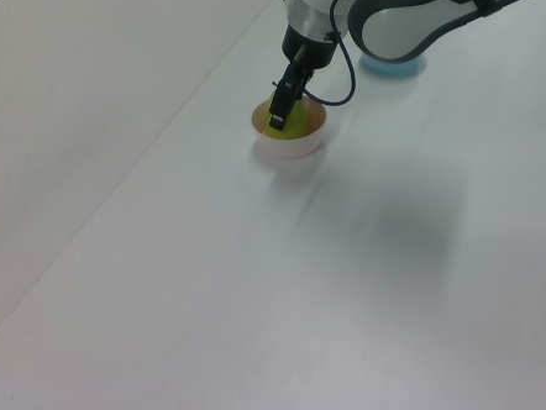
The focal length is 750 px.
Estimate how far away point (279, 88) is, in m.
1.036
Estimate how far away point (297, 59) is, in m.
1.037
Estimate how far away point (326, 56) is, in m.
1.036
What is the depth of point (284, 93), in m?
1.038
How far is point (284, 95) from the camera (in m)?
1.040
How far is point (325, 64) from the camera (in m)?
1.051
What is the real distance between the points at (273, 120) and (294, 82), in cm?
7.7
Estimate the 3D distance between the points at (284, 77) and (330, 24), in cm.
12.9
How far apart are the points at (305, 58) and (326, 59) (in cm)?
3.1
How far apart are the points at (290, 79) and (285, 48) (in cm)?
4.3
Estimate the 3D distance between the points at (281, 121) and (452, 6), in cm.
34.2
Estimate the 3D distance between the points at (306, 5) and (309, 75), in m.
0.131
